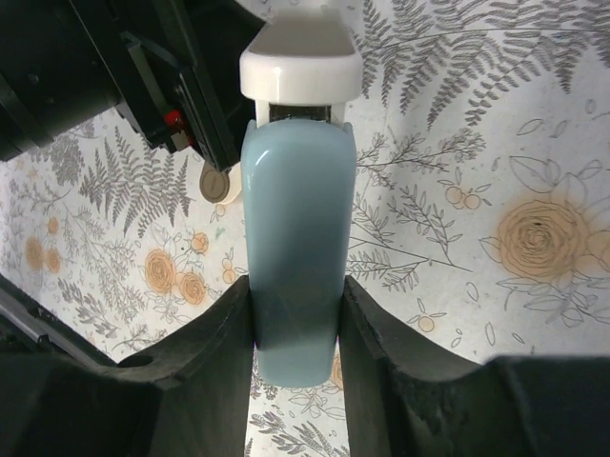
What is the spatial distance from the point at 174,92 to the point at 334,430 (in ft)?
0.781

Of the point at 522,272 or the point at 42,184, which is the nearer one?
the point at 522,272

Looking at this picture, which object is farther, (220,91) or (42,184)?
(42,184)

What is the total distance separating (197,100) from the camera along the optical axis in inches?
6.09

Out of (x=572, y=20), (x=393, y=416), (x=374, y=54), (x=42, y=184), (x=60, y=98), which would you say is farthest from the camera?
(x=42, y=184)

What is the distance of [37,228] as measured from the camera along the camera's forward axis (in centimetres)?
46.1

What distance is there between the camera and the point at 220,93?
168 millimetres

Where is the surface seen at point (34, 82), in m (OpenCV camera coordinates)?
(-0.102, -0.055, 0.153)

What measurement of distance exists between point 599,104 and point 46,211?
1.631 ft

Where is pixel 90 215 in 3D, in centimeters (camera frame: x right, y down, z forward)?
(-21.5, -1.3, 40.8)

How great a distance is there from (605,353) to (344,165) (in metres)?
0.187

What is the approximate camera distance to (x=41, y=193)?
450 mm

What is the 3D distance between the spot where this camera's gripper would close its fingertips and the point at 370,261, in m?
0.118

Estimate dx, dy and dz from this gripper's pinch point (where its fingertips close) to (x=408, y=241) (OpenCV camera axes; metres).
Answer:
(0.064, -0.012, 0.097)

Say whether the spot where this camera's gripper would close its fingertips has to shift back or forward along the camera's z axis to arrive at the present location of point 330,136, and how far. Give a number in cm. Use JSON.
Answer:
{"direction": "back", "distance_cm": 5.3}

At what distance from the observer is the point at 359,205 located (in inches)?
10.26

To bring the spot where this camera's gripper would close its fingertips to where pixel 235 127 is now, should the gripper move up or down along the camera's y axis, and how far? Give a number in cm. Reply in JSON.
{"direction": "up", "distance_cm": 6.4}

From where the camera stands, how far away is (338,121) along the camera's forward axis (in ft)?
0.342

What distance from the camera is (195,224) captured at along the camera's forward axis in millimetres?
334

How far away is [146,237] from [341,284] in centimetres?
28.9

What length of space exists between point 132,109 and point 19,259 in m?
0.430

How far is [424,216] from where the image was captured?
24.0 cm

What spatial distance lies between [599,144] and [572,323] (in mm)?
88

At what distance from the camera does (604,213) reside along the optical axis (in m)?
0.197

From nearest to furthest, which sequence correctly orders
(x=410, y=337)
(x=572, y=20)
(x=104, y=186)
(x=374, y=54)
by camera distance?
(x=410, y=337) → (x=572, y=20) → (x=374, y=54) → (x=104, y=186)

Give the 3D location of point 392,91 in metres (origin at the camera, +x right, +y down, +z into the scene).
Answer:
(0.051, -0.081, 0.244)

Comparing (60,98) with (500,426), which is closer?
(500,426)
